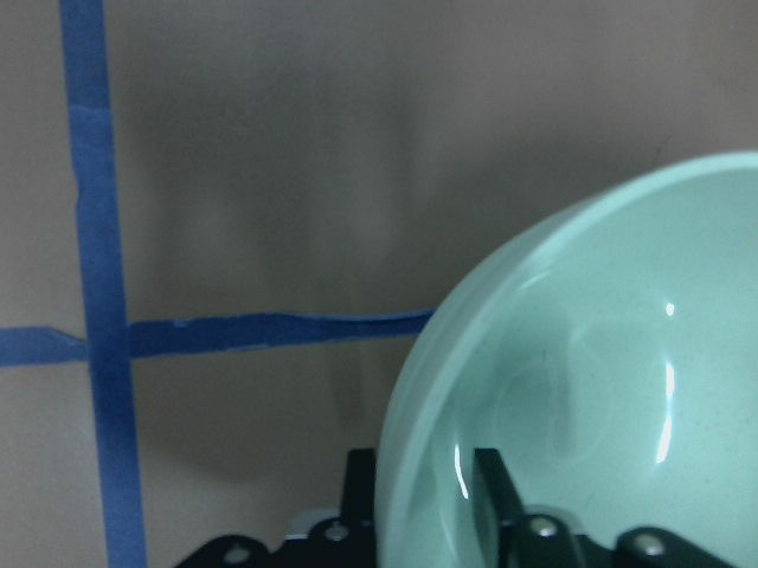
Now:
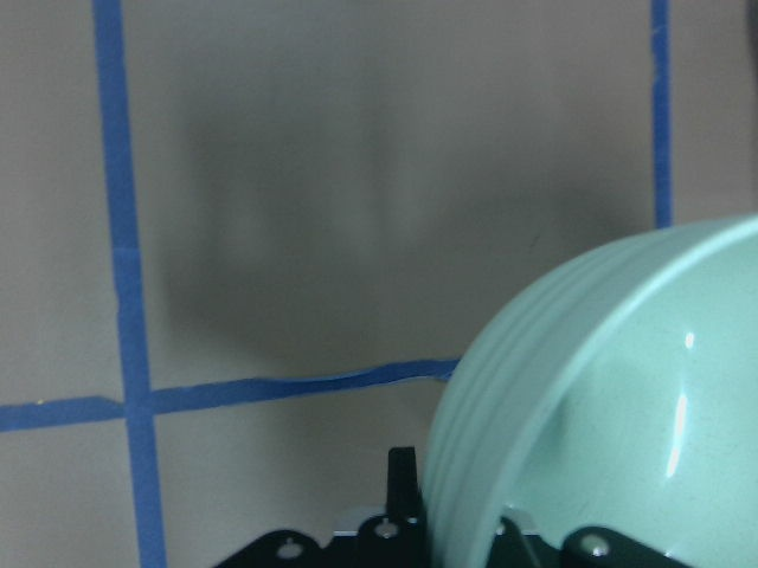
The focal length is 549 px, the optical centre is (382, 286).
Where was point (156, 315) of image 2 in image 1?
[135, 212]
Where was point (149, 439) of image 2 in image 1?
[123, 393]
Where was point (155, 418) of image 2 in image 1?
[133, 363]
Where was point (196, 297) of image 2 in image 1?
[194, 189]
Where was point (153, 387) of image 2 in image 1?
[129, 318]
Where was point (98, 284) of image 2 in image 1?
[48, 159]
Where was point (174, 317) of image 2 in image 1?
[162, 217]
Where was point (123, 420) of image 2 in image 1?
[85, 364]
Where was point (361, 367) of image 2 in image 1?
[424, 303]
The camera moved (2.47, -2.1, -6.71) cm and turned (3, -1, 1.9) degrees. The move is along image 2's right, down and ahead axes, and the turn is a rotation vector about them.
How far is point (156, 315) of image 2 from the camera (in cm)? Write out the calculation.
In image 1: (135, 212)
Lens distortion: small
Without the rotation = (135, 212) rotated by (-3, 1, -1.9) degrees = (146, 249)
Disparity in y = 249 - 315 = -66 px
Pixels from centre = 249 - 286 = -37 px
Depth = (focal length × move down - pixels from centre × move ahead) / disparity = (549 × (-2.1) - (-37) × (-6.71)) / (-66) = (-1152.9 - 248.27) / (-66) = -1401.17 / (-66) = 21.2 cm
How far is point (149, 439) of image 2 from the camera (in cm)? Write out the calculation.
In image 1: (123, 393)
Lens distortion: small
Without the rotation = (123, 393) rotated by (-3, 1, -1.9) degrees = (136, 431)
Disparity in x = 136 - 149 = -13 px
Pixels from centre = 136 - 382 = -246 px
Depth = (focal length × move right - pixels from centre × move ahead) / disparity = (549 × 2.47 - (-246) × (-6.71)) / (-13) = (1356.03 - 1650.66) / (-13) = -294.63 / (-13) = 22.7 cm
